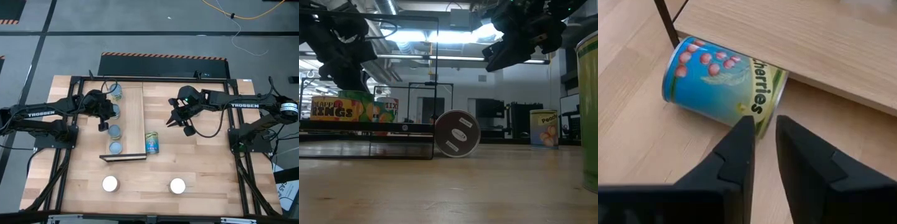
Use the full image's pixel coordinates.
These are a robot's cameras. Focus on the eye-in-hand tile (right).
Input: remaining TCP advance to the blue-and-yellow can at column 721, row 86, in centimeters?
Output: 11.5
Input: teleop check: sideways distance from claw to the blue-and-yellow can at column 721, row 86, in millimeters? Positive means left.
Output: 29
